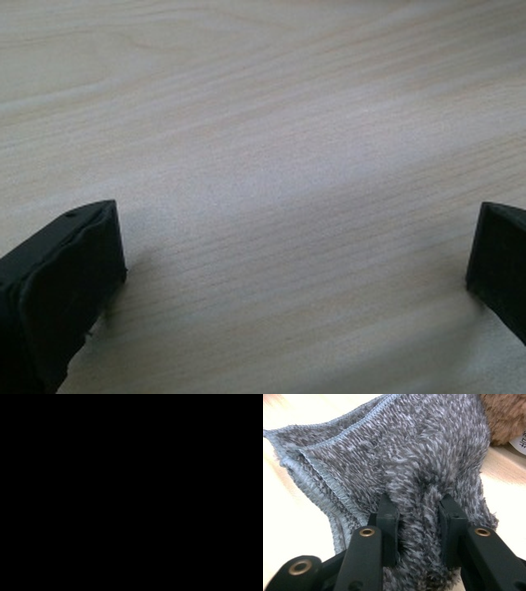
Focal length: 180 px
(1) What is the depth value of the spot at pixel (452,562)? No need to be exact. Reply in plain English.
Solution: Roughly 8 centimetres from the viewpoint.
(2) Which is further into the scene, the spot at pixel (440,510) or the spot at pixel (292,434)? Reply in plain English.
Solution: The spot at pixel (292,434) lies farther out.
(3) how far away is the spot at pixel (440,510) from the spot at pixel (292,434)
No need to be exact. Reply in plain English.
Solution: 11 centimetres or so.
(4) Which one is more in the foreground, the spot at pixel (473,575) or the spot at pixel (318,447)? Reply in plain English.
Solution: the spot at pixel (473,575)
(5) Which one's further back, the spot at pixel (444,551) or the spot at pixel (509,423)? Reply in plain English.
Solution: I think the spot at pixel (509,423).
